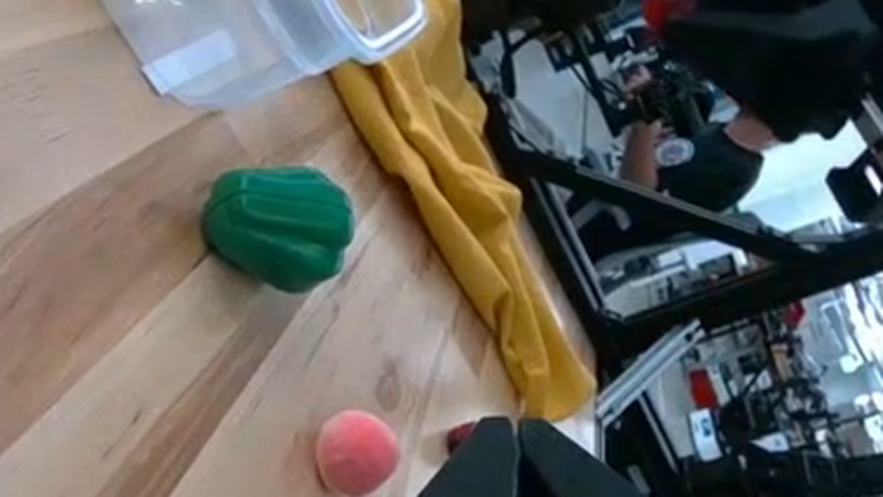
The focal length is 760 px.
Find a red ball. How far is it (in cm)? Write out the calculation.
Location: (354, 439)
Edge pixels: (357, 411), (357, 495)
Apparent size = 495 - 411 = 84 px
Real size ≈ 3.4 cm
Depth = focal length * real size / apparent size = 760 * 3.4 / 84 = 30.8 cm
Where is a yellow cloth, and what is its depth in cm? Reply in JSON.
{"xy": [418, 109], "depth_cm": 51.0}
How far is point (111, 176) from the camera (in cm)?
25.3
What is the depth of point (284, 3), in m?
0.256
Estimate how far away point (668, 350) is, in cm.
81.0
